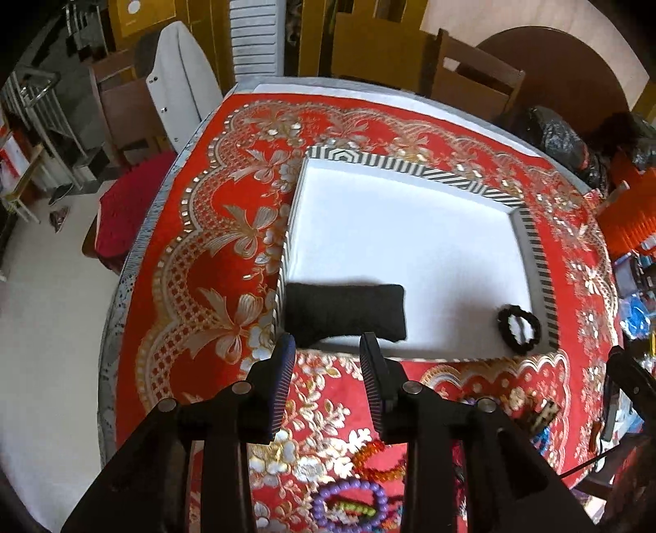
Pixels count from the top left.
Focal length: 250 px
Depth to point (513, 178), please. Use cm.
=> It's 37.5 cm away.
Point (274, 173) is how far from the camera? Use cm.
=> I'd estimate 29.8 cm.
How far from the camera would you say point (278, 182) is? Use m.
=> Close to 0.292 m.
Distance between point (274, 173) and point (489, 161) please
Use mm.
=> The distance is about 400 mm.
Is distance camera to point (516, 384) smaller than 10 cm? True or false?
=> False.
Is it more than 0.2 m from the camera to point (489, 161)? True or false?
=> True.
